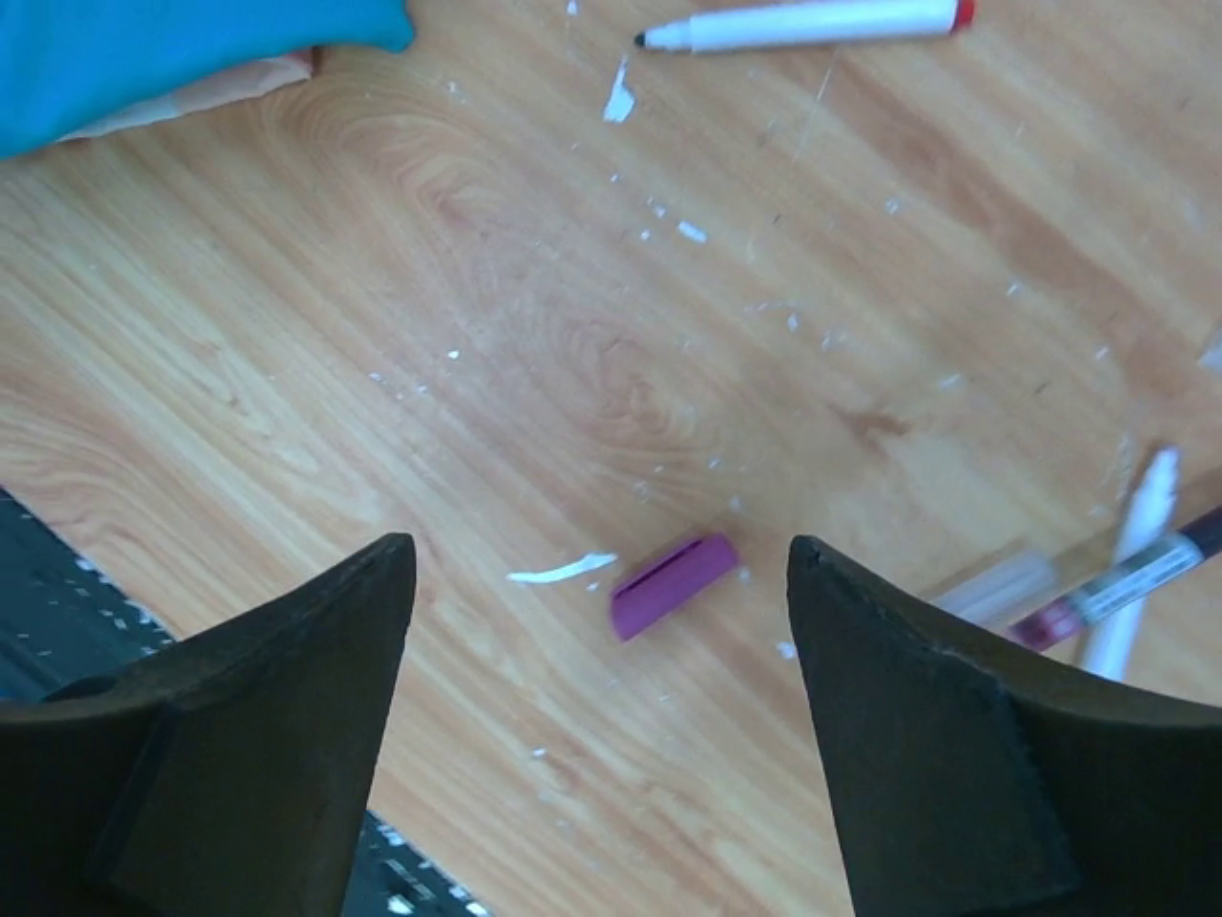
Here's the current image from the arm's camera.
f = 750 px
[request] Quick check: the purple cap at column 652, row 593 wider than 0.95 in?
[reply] No.
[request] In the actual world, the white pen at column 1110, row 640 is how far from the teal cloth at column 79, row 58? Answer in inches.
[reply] 13
